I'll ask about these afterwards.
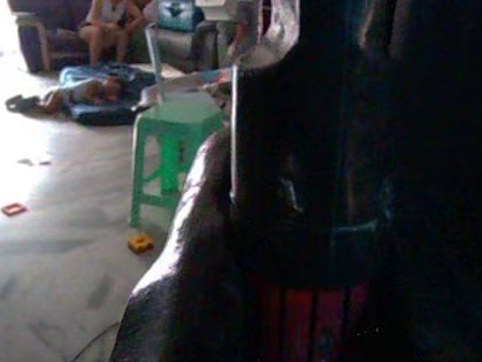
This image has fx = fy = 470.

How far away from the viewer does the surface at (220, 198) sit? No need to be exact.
78 mm.

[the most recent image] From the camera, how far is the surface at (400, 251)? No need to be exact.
67 mm.

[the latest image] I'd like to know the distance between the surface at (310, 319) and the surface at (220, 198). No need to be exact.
25 mm.

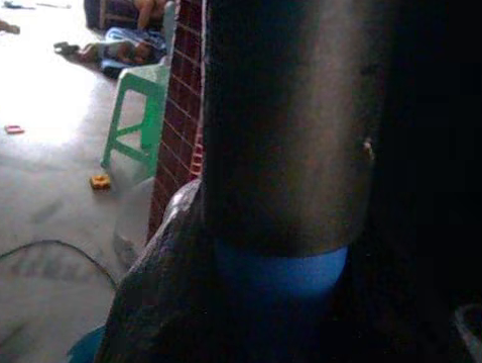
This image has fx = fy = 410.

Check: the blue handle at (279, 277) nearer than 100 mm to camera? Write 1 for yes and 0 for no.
1

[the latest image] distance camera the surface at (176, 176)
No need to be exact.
806 mm.

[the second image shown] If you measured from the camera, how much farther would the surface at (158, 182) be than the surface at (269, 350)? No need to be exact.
825 mm.

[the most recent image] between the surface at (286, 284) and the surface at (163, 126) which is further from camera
The surface at (163, 126).

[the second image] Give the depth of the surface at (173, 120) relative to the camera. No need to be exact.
788 mm.

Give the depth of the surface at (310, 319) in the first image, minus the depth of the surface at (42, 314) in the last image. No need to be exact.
-938 mm.

